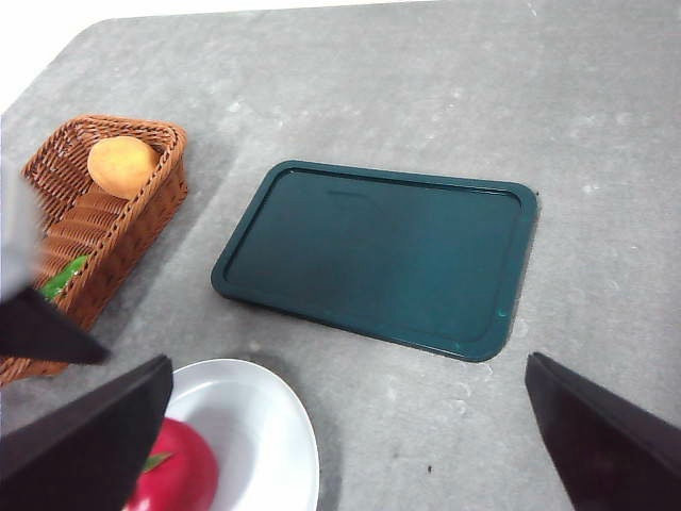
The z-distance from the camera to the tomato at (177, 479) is 30.2 cm.
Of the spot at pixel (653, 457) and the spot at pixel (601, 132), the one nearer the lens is the spot at pixel (653, 457).
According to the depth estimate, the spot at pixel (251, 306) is 42.6 cm from the camera.
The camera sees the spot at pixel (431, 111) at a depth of 50.1 cm.
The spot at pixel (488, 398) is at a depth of 33.2 cm.
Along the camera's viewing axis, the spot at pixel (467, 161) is 45.2 cm out.
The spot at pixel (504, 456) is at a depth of 31.1 cm.
